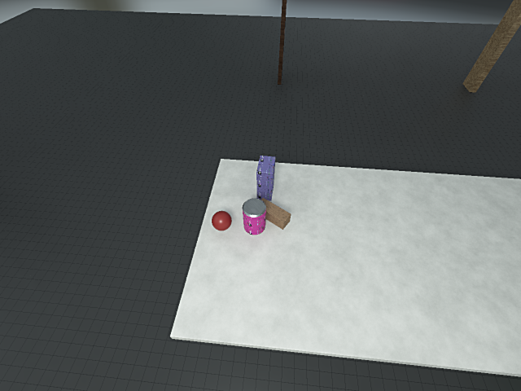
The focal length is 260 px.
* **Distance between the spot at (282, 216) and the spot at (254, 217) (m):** 0.117 m
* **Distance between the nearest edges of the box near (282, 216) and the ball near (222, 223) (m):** 0.092 m
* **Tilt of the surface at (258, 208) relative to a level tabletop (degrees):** 1°
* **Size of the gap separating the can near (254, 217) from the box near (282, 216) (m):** 0.010 m
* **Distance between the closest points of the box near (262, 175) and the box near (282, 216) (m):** 0.025 m
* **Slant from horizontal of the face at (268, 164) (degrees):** 0°
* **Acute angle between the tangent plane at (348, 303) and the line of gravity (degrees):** 90°
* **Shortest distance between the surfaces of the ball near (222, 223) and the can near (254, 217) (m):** 0.038 m
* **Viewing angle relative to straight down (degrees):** 40°
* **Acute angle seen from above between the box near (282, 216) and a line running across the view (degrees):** 37°
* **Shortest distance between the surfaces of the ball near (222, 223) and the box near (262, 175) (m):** 0.133 m
